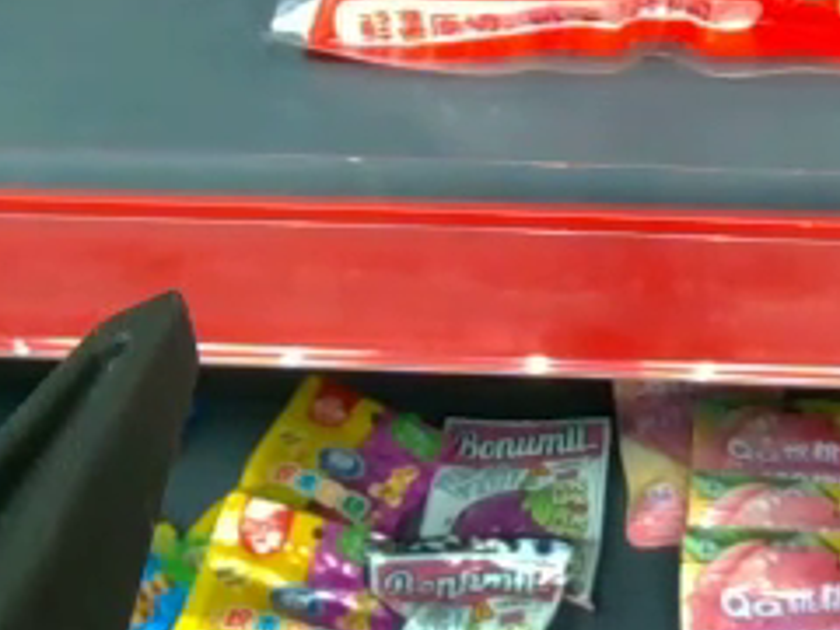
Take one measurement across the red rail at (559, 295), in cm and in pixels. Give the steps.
Actual span ≈ 3.7 cm
Edge pixels: (557, 372), (562, 211)
Apparent span = sqrt((562 - 557)^2 + (372 - 211)^2) = 161 px
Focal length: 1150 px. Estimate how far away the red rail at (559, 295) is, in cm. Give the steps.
Distance = focal length * actual span / apparent span = 1150 * 3.7 / 161 = 26.4 cm
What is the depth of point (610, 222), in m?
0.260
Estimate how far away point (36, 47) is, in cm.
30.2
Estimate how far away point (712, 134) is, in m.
0.273
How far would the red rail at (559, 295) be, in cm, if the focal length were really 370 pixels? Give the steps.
Distance = focal length * actual span / apparent span = 370 * 3.7 / 161 = 8.5 cm
